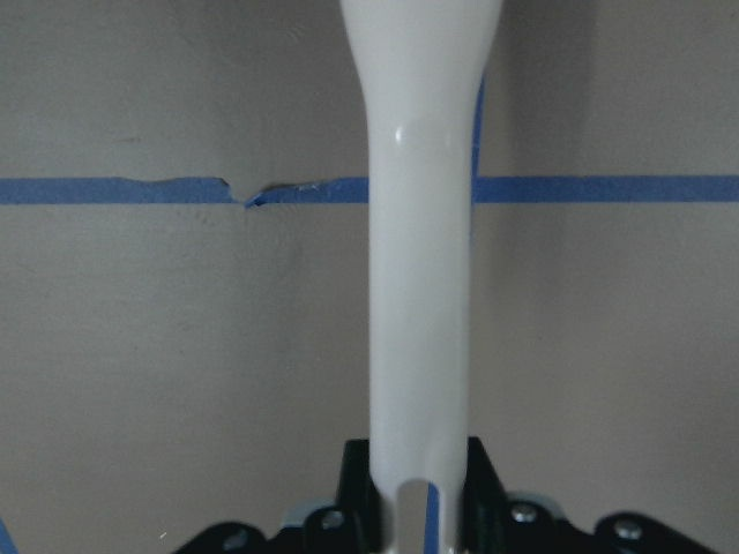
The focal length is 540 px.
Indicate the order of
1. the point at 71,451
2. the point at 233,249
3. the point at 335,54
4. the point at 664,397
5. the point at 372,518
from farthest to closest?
the point at 71,451 → the point at 664,397 → the point at 233,249 → the point at 335,54 → the point at 372,518

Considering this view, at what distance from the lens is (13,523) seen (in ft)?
0.945

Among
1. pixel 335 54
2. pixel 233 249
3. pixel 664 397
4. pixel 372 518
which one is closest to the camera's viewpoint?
pixel 372 518

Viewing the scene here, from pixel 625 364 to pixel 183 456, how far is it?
8.17 inches

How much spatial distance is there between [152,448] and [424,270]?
0.197 meters

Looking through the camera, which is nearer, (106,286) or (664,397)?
(106,286)

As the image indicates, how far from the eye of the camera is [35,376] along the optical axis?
23.8 cm

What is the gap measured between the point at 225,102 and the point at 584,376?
180 millimetres

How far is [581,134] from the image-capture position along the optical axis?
0.590 feet

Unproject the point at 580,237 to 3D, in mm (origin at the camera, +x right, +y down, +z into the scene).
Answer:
(77, -15, 198)

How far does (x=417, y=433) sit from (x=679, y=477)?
0.654ft

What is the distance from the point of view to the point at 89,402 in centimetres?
24.4

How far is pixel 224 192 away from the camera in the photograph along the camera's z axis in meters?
0.193

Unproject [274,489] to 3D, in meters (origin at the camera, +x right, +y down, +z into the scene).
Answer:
(-0.049, 0.107, 0.270)

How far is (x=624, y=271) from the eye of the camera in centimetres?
20.5

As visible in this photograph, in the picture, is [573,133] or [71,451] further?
[71,451]

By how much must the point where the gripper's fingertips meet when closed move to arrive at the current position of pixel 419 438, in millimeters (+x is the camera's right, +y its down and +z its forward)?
(0, -19, -32)

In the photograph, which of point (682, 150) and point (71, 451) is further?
point (71, 451)

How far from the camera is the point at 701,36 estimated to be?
6.48 inches

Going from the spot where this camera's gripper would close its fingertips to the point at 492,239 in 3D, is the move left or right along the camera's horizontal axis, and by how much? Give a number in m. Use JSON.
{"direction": "right", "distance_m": 0.033}

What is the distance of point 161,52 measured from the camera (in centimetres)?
17.1

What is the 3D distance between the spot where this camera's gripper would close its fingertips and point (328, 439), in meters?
0.098

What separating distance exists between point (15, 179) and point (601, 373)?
24.2 cm

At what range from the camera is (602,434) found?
0.807ft

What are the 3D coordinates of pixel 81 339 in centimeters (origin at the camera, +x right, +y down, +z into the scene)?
(-12.3, 2.6, 22.7)

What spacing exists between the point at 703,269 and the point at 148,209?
0.689 ft

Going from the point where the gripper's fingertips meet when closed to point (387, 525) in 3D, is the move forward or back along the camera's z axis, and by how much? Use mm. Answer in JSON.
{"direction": "back", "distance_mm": 29}
